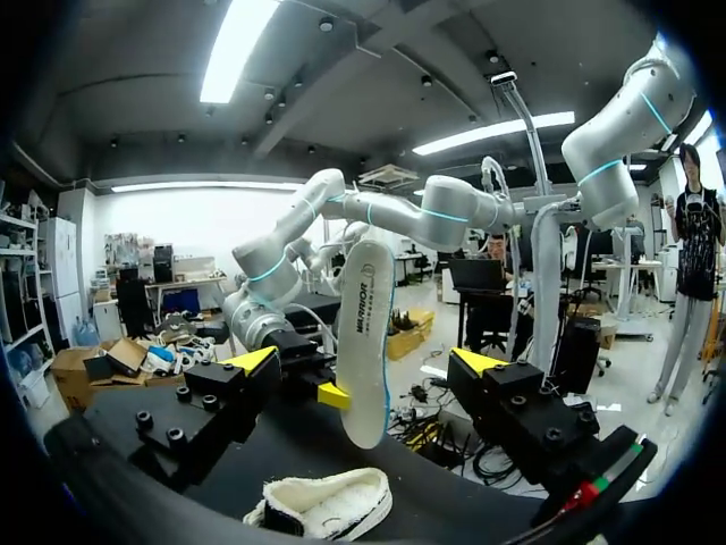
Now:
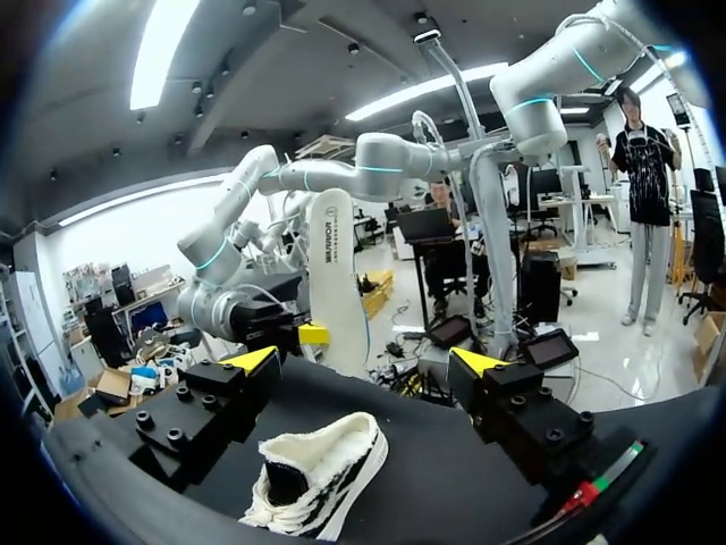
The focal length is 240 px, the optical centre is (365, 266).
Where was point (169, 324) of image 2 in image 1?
[200, 315]
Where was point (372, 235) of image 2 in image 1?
[421, 272]
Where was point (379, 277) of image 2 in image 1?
[420, 317]
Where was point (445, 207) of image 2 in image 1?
[500, 259]
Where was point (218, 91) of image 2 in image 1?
[290, 101]
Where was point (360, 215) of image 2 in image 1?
[412, 250]
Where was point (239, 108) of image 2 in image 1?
[309, 122]
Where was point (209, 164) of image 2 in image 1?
[272, 170]
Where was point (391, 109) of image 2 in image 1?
[459, 148]
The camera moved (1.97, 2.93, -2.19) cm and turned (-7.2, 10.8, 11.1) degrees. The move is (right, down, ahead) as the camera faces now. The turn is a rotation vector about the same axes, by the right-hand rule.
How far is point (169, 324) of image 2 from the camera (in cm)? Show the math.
Match in image 1: (200, 315)
Lens distortion: too large to triangulate
Depth by eye ~ 116.8 cm
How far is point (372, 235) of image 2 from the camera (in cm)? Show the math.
Match in image 1: (421, 272)
Lens distortion: small
Corrected for the turn = (421, 272) rotated by (7.2, -10.8, -11.1) degrees = (372, 236)
Parallax in y = 236 - 235 = 1 px, too small to triangulate
Depth by eye ~ 690.4 cm
